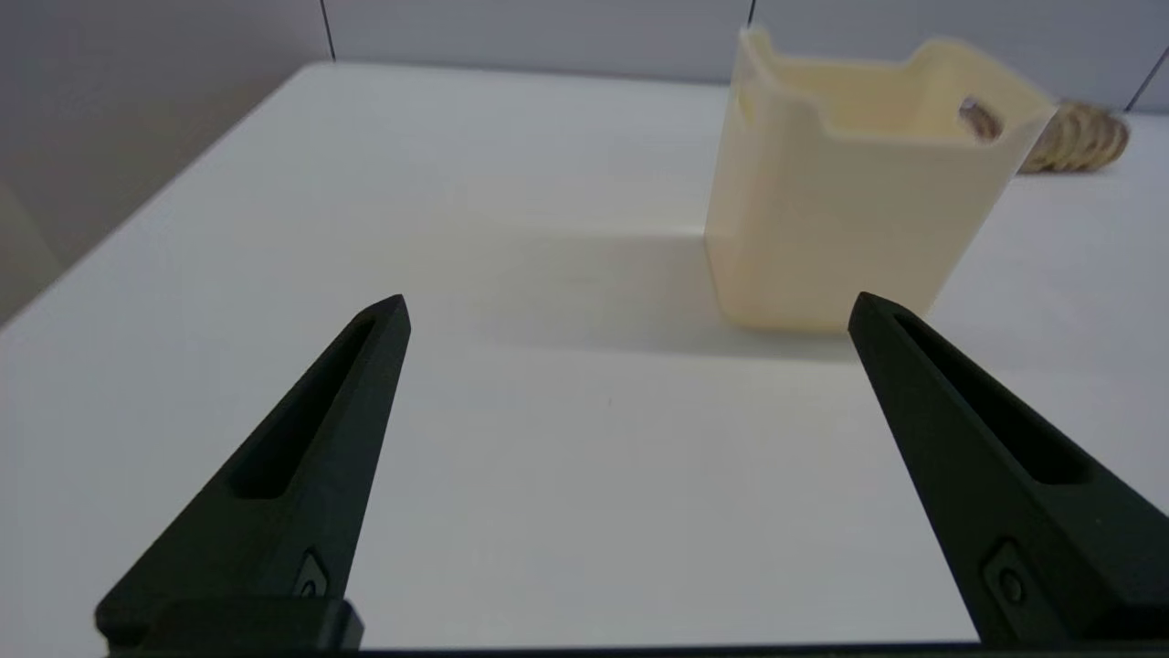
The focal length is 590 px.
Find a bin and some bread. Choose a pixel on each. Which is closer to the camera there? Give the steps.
Bin: at (859, 191), depth ≈ 25.5 cm
Bread: at (1079, 137), depth ≈ 45.6 cm
Depths: 25.5 < 45.6
Answer: bin
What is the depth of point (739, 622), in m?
0.199
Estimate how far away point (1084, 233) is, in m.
0.410
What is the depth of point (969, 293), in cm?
34.8
